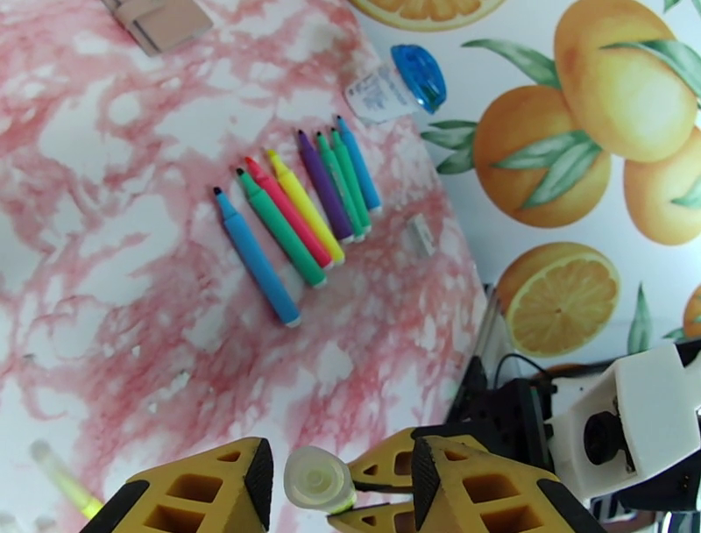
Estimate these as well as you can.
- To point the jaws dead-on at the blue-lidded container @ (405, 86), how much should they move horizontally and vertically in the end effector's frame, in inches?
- Go 2.8 in to the right and 3.8 in up.
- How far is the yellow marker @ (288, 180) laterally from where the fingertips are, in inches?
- Something like 1.9 in to the left.
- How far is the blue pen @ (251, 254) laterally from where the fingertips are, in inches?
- Something like 2.8 in to the left.
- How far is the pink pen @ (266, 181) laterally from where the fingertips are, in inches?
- Something like 2.5 in to the left.
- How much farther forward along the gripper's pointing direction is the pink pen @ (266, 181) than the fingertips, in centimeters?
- Something like 24.1 cm.
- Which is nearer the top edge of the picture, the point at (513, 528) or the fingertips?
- The fingertips are nearer the top of the picture than the point at (513, 528).
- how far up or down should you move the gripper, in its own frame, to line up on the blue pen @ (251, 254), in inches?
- The TCP, moving up or down in the gripper frame to center on the blue pen @ (251, 254), needs to go 1.2 in down.
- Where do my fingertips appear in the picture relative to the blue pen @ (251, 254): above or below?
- In the picture, the fingertips are below the blue pen @ (251, 254).
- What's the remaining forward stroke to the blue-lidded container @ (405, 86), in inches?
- About 15.0 in along the axis.
